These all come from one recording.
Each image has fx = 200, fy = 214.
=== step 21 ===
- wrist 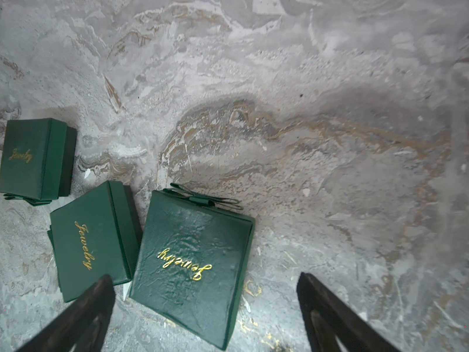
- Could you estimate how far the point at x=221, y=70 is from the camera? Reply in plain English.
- Roughly 19.3 centimetres.
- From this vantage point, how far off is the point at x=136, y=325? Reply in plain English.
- 18.9 centimetres or so.
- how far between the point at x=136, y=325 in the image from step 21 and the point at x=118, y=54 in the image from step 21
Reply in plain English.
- Best guess: 28.7 centimetres.
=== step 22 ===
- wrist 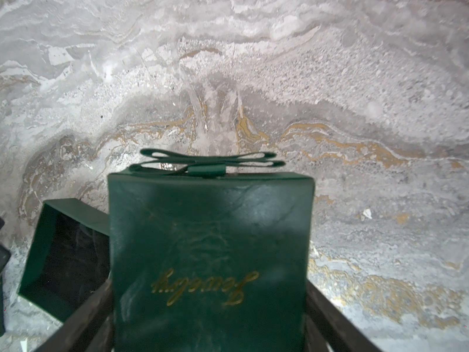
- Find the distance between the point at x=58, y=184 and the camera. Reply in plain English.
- I'd say 18.8 centimetres.
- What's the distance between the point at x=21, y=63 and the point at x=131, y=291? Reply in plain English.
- Close to 29.8 centimetres.
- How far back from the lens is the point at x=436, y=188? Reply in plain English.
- About 16.0 centimetres.
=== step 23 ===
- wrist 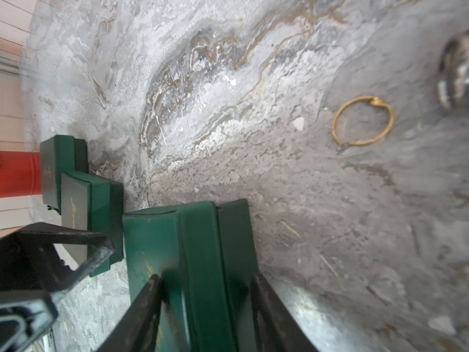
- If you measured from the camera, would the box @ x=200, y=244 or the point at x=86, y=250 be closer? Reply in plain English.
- Going with the box @ x=200, y=244.
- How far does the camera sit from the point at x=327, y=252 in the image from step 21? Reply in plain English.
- About 16.2 centimetres.
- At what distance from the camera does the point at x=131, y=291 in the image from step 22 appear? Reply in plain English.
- Roughly 7.7 centimetres.
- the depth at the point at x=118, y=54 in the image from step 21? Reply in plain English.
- Close to 22.4 centimetres.
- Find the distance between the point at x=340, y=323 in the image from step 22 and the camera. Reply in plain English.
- Its depth is about 7.1 centimetres.
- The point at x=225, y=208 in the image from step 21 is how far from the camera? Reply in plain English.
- About 18.0 centimetres.
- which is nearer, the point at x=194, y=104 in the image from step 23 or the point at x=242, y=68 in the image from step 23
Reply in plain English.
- Should be the point at x=242, y=68 in the image from step 23.
